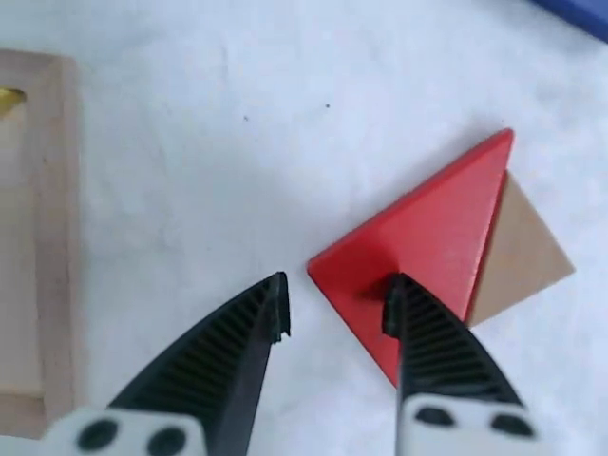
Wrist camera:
- Guess how far the spot at pixel (293, 78) is from the lens.
- 5.0 inches.
- How far off is the red triangle located at (427, 228) from whoever took this picture?
- 5.3 inches.
- What distance is there between the wooden tray located at (58, 190) and the red triangle located at (427, 228)?
- 4.6 inches.
- From this vantage point, how far off is the tan triangle located at (522, 251)?
- 5.4 inches.
- depth from camera for the spot at pixel (363, 166)
- 5.3 inches.
- How far from the camera would you say the wooden tray located at (58, 190) is?
- 5.5 inches.
- Which one is farther, camera-wise: the spot at pixel (196, 439) or the spot at pixel (61, 47)?
- The spot at pixel (61, 47).
